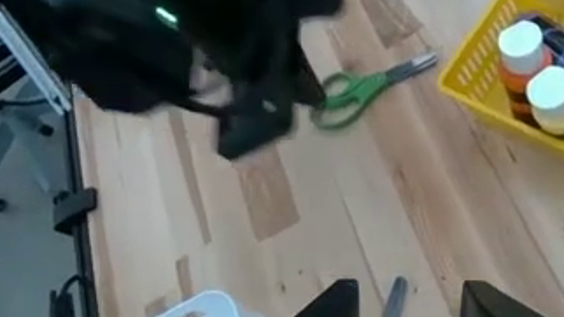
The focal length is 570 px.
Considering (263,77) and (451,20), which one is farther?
(451,20)

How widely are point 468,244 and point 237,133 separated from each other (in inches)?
7.57

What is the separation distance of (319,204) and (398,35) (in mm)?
172

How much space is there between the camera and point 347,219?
1.547 feet

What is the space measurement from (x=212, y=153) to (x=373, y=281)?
8.86 inches

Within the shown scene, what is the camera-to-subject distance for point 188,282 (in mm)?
531

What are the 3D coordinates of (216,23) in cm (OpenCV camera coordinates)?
(-3.8, -8.2, 36.4)

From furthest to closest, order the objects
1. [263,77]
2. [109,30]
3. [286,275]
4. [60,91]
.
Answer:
[60,91] → [286,275] → [263,77] → [109,30]

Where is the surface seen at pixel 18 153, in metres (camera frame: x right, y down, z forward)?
(-0.966, -0.013, 2.255)

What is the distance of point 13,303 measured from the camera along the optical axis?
1.95 metres

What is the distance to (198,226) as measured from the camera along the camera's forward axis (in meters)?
0.55

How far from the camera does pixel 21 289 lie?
1.95 meters

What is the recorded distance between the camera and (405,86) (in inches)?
19.56

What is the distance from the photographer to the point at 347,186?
0.48 metres

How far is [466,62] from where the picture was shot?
0.42m

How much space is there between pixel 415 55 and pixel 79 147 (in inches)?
15.99

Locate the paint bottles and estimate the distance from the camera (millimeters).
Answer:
(561,76), 317 millimeters

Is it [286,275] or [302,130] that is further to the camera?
[302,130]
